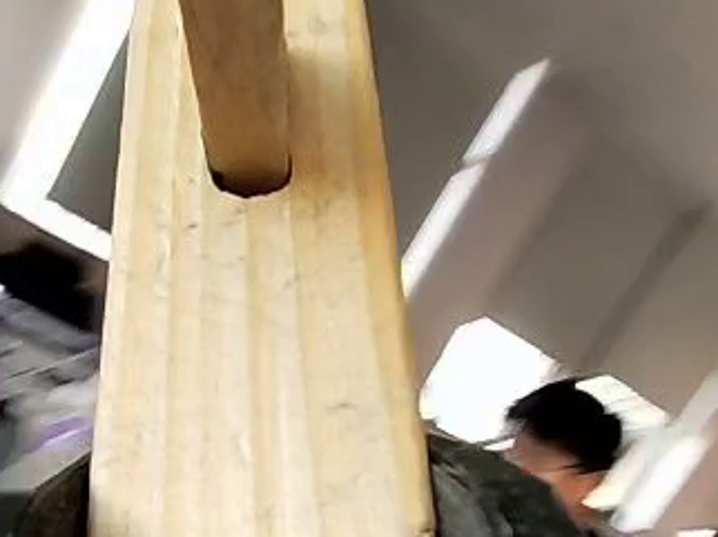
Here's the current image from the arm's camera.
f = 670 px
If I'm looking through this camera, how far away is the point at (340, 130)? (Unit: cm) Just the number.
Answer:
10.8
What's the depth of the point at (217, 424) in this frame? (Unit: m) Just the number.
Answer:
0.082
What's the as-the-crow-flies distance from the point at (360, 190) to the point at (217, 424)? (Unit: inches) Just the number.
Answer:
1.6
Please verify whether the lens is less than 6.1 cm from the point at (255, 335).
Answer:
no
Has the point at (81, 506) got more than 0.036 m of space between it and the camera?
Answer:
yes
